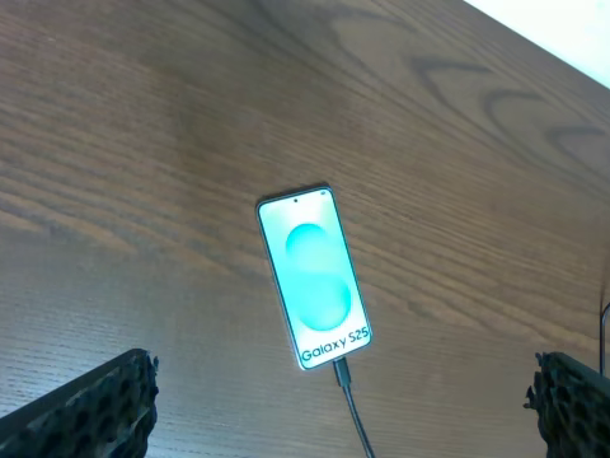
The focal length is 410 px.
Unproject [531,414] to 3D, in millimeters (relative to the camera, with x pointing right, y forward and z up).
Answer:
(252, 434, -206)

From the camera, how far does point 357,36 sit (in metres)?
0.398

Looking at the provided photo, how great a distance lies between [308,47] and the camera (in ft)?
1.245

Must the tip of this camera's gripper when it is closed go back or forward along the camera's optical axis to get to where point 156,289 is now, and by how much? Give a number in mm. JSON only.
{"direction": "forward", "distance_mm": 228}

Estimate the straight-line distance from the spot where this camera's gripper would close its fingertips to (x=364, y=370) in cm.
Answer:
29.8

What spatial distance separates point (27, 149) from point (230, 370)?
217 millimetres

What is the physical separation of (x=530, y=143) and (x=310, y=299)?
0.326 m

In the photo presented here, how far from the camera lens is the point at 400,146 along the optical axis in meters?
0.404

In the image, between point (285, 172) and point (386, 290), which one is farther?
point (386, 290)

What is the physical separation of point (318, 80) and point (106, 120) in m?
0.179

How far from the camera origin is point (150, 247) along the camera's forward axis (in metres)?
0.324

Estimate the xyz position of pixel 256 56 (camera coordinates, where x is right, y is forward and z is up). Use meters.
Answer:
(-0.042, 0.363, 0.149)

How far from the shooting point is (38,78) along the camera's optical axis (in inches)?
12.19

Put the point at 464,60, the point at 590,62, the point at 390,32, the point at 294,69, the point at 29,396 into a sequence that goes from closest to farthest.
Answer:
1. the point at 29,396
2. the point at 294,69
3. the point at 390,32
4. the point at 464,60
5. the point at 590,62

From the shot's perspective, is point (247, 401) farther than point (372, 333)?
No

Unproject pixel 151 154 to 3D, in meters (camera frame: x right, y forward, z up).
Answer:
(-0.117, 0.330, 0.057)

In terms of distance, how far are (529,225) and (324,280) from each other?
0.264m

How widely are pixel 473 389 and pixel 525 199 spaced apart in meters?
0.221

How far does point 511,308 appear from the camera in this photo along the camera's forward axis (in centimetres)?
43.5

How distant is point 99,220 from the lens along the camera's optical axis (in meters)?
0.315

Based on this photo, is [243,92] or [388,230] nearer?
[243,92]

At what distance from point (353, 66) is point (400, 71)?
53 millimetres

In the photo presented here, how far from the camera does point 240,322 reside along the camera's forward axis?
0.341 m

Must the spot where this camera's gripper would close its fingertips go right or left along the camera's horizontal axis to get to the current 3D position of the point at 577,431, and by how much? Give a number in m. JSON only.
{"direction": "right", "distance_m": 0.046}

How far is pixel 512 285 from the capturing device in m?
0.438

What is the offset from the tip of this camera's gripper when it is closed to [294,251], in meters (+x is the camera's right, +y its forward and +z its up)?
(-0.016, 0.257, 0.015)

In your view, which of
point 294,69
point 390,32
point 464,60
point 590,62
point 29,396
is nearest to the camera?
point 29,396
